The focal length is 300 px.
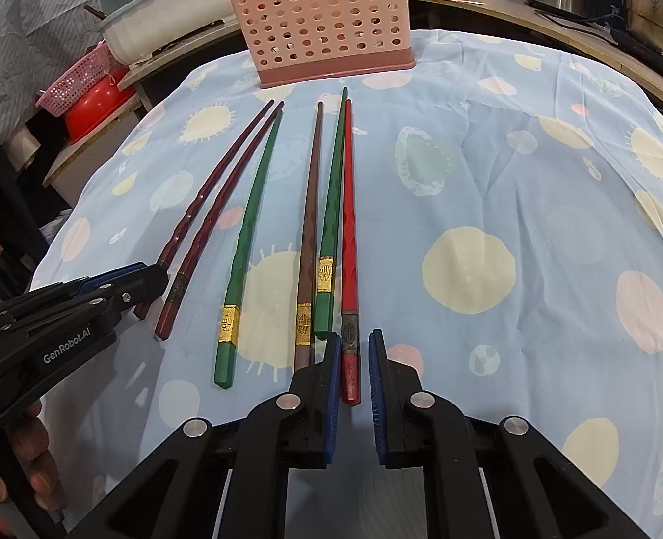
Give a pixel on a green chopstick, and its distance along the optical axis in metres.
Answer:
[243,243], 0.169 metres

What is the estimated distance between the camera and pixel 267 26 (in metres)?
0.248

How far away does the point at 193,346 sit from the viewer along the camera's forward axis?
5.64 inches

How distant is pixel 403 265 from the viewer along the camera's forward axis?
14.4 centimetres

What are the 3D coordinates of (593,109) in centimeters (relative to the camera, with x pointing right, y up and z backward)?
(24.8, 15.6, -17.9)

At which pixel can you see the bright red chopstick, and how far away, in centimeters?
[347, 213], 16.7 centimeters

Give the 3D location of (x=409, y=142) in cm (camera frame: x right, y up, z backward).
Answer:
(5.3, 8.9, -19.5)

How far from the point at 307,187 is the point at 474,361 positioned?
14.0cm

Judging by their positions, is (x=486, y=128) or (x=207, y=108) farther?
(x=207, y=108)

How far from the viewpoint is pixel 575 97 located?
0.630 feet

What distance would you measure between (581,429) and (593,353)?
36 millimetres

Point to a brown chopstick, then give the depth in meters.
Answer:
(309, 223), 0.170 meters

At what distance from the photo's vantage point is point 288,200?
0.611ft

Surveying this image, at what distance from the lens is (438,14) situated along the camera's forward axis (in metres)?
0.654

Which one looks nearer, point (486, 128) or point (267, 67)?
point (486, 128)

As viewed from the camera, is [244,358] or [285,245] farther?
[285,245]

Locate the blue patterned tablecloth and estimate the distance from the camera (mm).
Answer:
(526, 194), 150 mm

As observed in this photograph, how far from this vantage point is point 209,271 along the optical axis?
0.553 feet

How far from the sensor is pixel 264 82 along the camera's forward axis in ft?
1.033

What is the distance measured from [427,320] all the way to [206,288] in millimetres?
119

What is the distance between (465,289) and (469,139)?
12.2 centimetres
